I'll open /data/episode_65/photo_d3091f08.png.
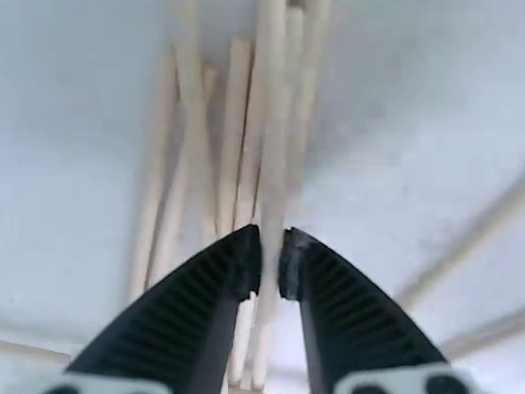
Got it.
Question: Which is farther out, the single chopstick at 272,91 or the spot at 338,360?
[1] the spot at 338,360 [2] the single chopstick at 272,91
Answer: 2

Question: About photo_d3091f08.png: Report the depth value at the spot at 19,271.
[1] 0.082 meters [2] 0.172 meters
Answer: 2

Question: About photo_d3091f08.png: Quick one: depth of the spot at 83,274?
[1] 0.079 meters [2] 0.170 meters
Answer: 2

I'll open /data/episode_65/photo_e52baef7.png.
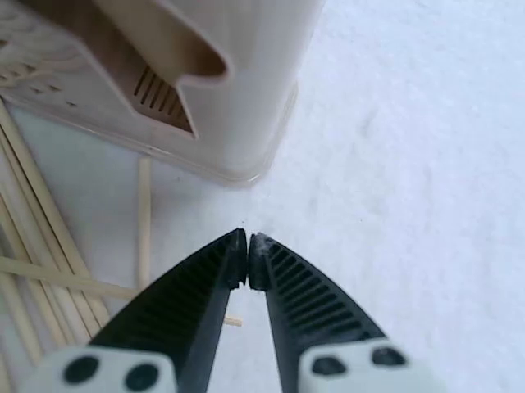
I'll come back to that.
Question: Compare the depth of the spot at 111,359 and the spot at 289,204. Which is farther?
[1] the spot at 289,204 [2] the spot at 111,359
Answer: 1

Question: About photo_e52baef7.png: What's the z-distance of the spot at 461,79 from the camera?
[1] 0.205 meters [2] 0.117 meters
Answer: 1

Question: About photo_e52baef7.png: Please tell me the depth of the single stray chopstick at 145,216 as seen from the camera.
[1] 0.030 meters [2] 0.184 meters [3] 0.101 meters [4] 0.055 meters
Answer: 2

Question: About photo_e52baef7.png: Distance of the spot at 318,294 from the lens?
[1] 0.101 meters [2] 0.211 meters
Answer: 1

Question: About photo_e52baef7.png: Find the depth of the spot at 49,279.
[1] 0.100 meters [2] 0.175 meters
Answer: 2

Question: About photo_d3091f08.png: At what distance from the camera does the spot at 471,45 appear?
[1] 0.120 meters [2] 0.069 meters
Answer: 1

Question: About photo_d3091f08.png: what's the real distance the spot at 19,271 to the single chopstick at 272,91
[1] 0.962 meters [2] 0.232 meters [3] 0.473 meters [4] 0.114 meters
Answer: 4

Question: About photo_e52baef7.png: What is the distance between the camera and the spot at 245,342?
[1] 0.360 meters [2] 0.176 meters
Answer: 2

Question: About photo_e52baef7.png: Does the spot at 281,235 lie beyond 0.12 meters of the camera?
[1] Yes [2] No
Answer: 1

